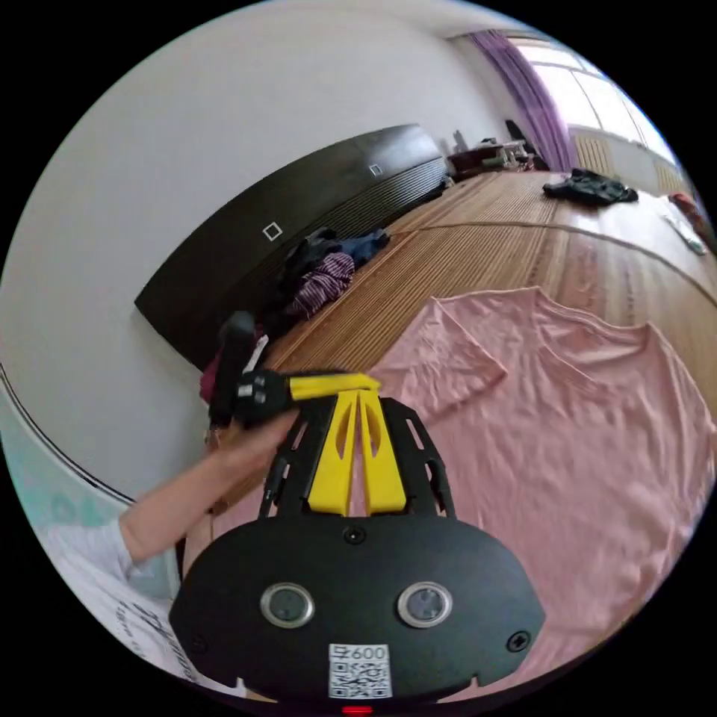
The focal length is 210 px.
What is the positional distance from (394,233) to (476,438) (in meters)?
1.027

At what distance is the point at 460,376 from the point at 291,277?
0.787 m

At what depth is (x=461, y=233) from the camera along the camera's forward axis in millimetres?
586

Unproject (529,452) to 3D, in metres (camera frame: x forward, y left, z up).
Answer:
(0.200, -0.218, -0.107)

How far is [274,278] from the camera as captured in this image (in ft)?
3.573

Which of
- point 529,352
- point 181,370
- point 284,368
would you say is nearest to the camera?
point 529,352

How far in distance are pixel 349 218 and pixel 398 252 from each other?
2.192 ft

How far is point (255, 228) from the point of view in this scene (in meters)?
0.955

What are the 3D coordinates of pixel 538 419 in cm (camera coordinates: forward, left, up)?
(21.4, -24.4, -6.9)

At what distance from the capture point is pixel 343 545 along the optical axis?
0.134 ft

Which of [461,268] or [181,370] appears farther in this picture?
[181,370]

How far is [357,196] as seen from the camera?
42.98 inches

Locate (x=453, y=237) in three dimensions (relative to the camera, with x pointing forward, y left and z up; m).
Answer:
(0.598, -0.334, 0.449)

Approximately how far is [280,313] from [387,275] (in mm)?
546

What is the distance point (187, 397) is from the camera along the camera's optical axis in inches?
42.16

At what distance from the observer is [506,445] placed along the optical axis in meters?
0.223

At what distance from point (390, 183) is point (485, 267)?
125.4cm

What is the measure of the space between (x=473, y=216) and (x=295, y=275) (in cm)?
77.9

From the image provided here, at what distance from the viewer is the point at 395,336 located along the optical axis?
465 mm

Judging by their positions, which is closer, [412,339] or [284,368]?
[412,339]

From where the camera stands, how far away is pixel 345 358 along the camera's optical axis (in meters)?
0.517

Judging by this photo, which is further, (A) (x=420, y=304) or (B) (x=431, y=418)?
(A) (x=420, y=304)

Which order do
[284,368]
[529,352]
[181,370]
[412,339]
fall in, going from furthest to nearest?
1. [181,370]
2. [284,368]
3. [412,339]
4. [529,352]
